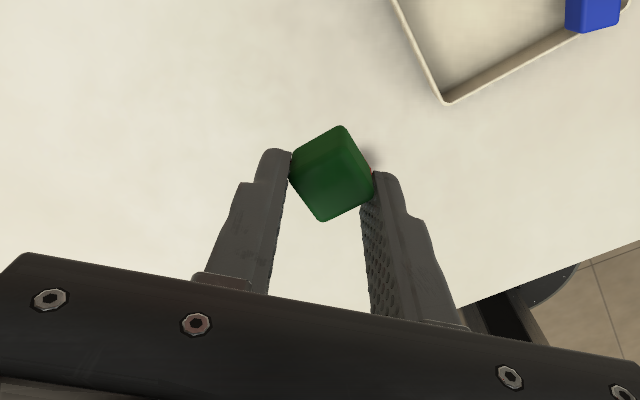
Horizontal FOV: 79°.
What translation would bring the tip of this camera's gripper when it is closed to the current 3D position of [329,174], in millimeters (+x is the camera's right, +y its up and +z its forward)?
(0, 2, -21)

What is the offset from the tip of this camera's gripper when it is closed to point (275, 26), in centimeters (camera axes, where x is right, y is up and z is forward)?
(-3.8, 13.0, 15.4)

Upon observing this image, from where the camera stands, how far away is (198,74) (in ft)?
1.07

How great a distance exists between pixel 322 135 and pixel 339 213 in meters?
0.03

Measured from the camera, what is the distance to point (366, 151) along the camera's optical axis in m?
0.36

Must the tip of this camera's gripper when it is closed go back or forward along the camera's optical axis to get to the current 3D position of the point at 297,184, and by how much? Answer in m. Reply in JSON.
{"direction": "back", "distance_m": 0.019}

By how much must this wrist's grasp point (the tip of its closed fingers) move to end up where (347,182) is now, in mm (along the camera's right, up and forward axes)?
(7, -1, -20)

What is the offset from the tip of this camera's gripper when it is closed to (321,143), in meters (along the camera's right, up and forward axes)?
(-0.002, 0.013, -0.014)

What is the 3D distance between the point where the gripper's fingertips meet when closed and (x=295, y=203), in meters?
0.24

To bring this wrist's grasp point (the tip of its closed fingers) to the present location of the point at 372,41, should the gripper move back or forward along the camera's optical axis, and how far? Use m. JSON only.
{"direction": "forward", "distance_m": 0.158}

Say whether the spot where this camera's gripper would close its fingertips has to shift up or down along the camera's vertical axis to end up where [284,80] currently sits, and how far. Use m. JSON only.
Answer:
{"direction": "up", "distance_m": 0.094}

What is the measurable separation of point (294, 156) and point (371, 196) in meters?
0.03

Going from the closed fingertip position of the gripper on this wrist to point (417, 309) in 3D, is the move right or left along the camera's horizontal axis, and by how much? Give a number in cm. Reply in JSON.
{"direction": "right", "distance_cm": 2.0}

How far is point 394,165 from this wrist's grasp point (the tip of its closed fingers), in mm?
227

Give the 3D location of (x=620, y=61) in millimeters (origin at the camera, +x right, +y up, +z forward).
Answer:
(244, 112, 315)

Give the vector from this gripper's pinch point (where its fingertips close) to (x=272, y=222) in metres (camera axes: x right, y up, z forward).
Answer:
(-0.016, -0.013, -0.047)

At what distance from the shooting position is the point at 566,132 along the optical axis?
13.66 inches

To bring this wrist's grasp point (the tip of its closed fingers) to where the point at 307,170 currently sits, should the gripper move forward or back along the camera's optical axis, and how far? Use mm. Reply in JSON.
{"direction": "back", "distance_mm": 21}

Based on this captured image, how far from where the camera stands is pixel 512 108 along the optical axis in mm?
336

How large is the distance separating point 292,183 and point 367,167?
0.03m
